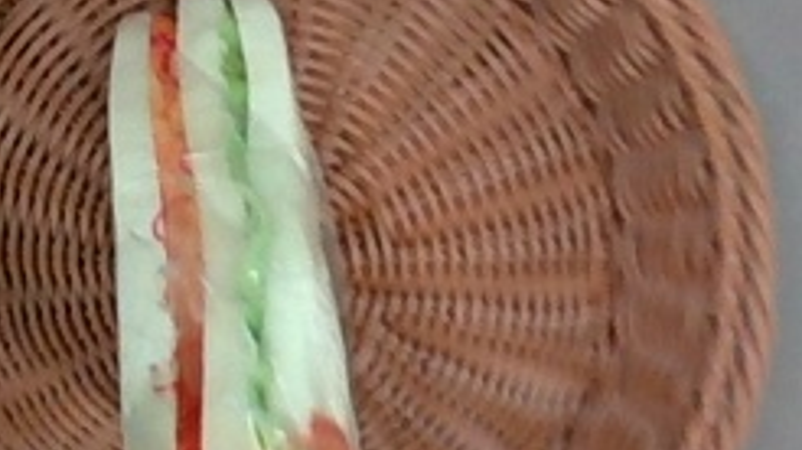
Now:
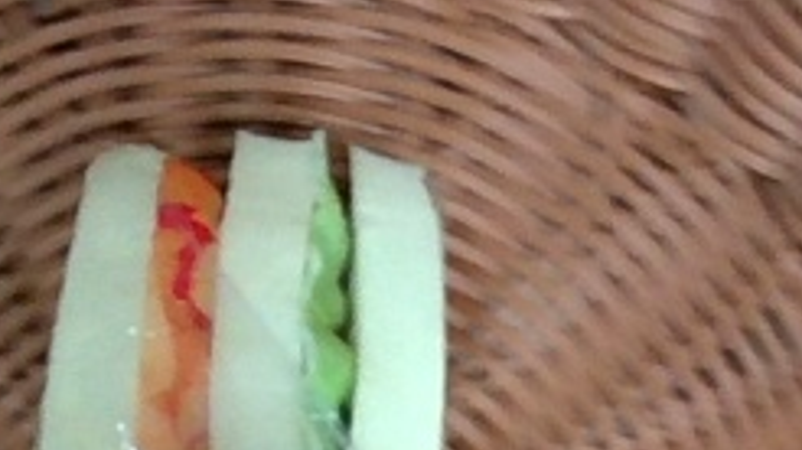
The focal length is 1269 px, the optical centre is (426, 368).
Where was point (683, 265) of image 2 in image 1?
[444, 15]
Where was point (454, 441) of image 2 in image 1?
[342, 131]
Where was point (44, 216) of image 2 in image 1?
[108, 63]
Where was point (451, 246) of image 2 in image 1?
[318, 32]
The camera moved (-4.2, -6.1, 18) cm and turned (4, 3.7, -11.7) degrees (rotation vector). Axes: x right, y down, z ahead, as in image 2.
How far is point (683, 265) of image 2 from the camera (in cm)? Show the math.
Same point in image 1: (444, 15)
Lens distortion: small
Corrected for the turn = (444, 15) rotated by (-4, -3.7, 11.7) degrees = (424, 111)
Parallax in x = 424 − 683 = -259 px
Pixels from centre = 424 − 426 = -2 px
Depth = (focal length × move right − pixels from centre × move ahead) ÷ parallax = (1269 × (-4.2) − (-2) × 18) ÷ (-259) = (-5329.8 − (-36)) ÷ (-259) = -5293.8 ÷ (-259) = 20.4 cm
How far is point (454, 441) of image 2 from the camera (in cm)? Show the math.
Same point in image 1: (342, 131)
Lens distortion: small
Corrected for the turn = (342, 131) rotated by (-4, -3.7, 11.7) degrees = (302, 200)
Parallax in y = 200 − 441 = -241 px
Pixels from centre = 200 − 368 = -168 px
Depth = (focal length × move down − pixels from centre × move ahead) ÷ parallax = (1269 × (-6.1) − (-168) × 18) ÷ (-241) = (-7740.9 − (-3024)) ÷ (-241) = -4716.9 ÷ (-241) = 19.6 cm
